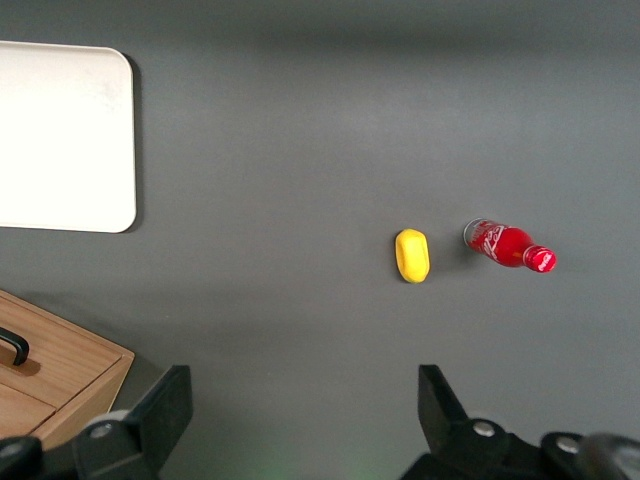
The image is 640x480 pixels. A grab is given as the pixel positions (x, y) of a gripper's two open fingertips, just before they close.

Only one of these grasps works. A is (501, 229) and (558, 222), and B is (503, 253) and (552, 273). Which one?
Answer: B

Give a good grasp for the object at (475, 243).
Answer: [[515, 273], [533, 234]]

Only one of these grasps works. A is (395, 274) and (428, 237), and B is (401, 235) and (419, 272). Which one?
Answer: A

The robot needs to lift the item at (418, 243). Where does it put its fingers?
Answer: [[389, 257], [430, 250]]

